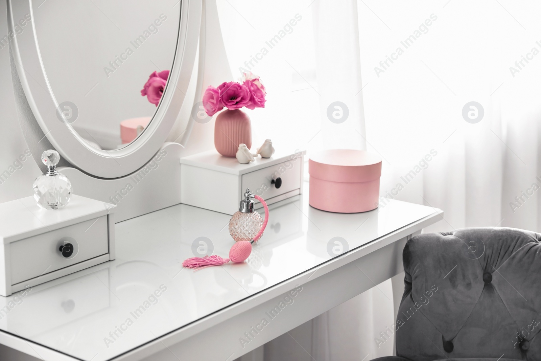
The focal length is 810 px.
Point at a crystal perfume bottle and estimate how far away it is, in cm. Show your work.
Pixel: (52, 184)
Opposite edges: (50, 149), (53, 209)
Apparent span = √((53 − 50)² + (209 − 149)²) = 60 px
Physical span ≈ 11.8 cm
Depth = focal length × physical span ÷ apparent span = 810 × 11.8 ÷ 60 = 159.3 cm
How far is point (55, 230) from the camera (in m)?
1.56
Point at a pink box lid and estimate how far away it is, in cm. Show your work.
Pixel: (345, 165)
Opposite edges: (308, 164), (381, 167)
Apparent span = √((381 − 308)² + (167 − 164)²) = 73 px
Physical span ≈ 17.3 cm
Depth = focal length × physical span ÷ apparent span = 810 × 17.3 ÷ 73 = 192.0 cm
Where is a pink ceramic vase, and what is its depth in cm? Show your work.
Pixel: (232, 131)
Opposite edges: (225, 156), (238, 109)
Apparent span = √((238 − 225)² + (156 − 109)²) = 49 px
Physical span ≈ 11.9 cm
Depth = focal length × physical span ÷ apparent span = 810 × 11.9 ÷ 49 = 196.7 cm
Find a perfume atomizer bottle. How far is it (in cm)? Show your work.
Pixel: (239, 233)
Opposite edges: (197, 268), (265, 203)
Apparent span = √((265 − 197)² + (268 − 203)²) = 94 px
Physical span ≈ 20.0 cm
Depth = focal length × physical span ÷ apparent span = 810 × 20.0 ÷ 94 = 172.3 cm
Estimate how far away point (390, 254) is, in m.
1.87
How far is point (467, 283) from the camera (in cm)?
180.7
